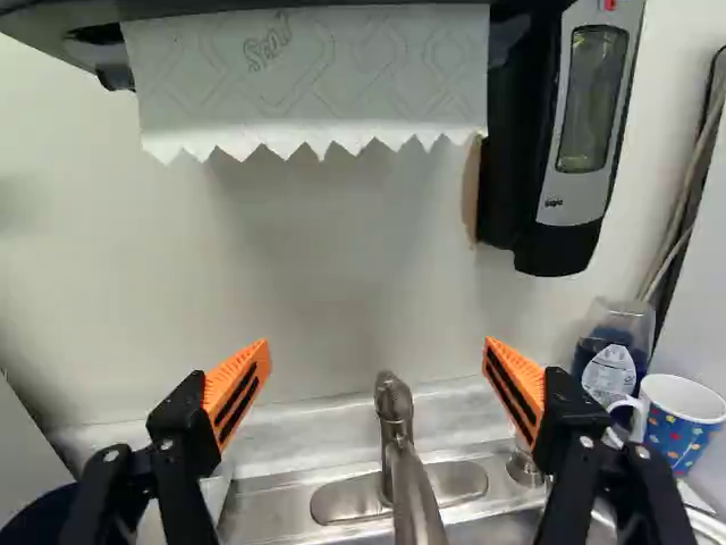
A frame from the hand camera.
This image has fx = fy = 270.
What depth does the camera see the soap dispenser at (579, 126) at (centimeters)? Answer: 25.5 cm
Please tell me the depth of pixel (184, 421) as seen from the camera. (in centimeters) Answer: 10.8 cm
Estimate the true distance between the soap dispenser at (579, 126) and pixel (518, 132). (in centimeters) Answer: 5.3 cm
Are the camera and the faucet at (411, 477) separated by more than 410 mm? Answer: no
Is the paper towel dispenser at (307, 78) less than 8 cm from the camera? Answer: no
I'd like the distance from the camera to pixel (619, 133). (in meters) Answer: 0.265 m
